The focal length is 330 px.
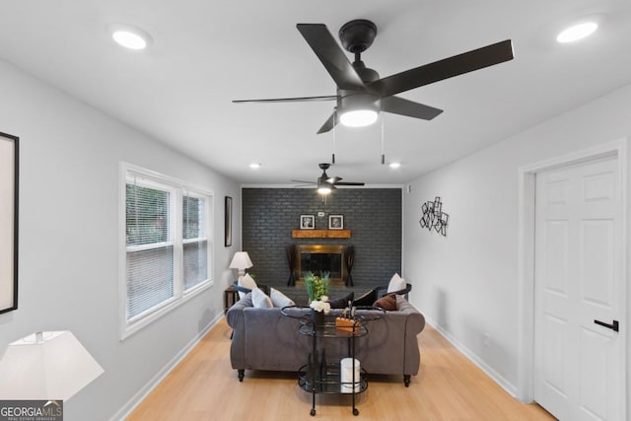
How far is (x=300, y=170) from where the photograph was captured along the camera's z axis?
197 inches

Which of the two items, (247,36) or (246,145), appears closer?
(247,36)

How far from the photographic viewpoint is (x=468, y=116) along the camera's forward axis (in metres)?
2.51

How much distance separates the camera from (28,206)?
1799 millimetres

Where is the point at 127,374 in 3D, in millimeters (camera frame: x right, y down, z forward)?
(-1576, 1373, 2729)

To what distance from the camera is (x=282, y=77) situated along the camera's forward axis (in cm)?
180

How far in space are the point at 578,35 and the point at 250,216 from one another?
6.14 meters

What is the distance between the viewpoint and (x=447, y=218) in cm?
461

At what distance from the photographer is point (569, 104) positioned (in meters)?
2.26

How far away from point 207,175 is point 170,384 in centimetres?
275

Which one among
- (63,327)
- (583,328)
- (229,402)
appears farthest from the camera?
(229,402)

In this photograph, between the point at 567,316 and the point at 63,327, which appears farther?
the point at 567,316

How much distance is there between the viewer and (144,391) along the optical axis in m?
2.97

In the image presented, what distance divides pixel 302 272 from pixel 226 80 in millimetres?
5414

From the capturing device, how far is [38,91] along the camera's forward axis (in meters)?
1.86

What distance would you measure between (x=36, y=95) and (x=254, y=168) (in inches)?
119

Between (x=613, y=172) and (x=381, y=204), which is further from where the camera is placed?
(x=381, y=204)

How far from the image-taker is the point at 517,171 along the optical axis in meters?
3.02

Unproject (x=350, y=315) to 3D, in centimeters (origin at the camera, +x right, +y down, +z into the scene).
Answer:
(33, 98, 303)

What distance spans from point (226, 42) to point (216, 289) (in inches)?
173

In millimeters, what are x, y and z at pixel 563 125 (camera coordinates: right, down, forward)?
(1887, -645, 2475)

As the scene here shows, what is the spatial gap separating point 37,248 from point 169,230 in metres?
1.89

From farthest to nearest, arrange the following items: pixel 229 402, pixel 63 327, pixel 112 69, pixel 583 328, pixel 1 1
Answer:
pixel 229 402, pixel 583 328, pixel 63 327, pixel 112 69, pixel 1 1
